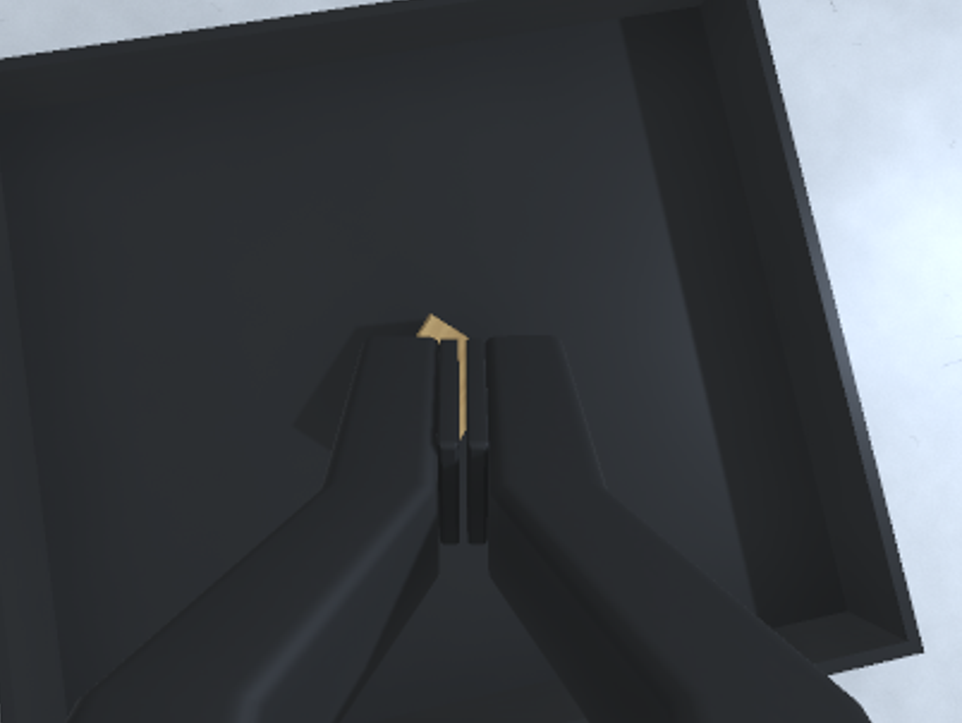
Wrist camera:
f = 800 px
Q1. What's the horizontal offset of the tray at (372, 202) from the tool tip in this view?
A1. left by 3.4 centimetres

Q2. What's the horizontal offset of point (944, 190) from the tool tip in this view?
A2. right by 20.5 centimetres

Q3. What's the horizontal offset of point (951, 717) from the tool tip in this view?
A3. right by 19.1 centimetres

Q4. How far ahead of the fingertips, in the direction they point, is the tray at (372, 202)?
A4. 20.0 centimetres

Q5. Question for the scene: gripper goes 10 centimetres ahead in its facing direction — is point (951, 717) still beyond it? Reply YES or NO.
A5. NO

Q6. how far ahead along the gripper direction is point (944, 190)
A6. 22.4 centimetres

